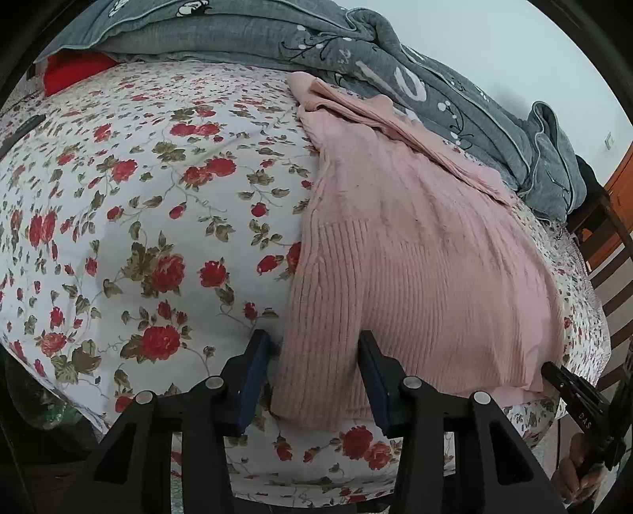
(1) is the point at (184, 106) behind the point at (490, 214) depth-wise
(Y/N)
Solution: N.
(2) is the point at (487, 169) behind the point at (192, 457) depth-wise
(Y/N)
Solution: Y.
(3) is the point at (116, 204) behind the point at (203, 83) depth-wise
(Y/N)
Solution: N.
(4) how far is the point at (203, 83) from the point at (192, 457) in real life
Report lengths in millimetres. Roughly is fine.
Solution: Approximately 386 mm.
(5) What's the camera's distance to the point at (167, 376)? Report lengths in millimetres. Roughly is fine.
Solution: Approximately 96 mm.
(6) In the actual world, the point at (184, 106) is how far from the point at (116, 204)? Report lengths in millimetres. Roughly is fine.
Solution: Approximately 145 mm.
